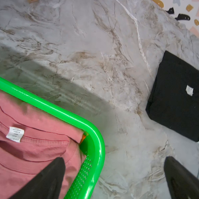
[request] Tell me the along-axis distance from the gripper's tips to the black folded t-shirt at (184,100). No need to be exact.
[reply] 27 centimetres.
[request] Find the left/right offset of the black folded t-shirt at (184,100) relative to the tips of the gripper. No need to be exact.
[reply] 23 centimetres to the right.
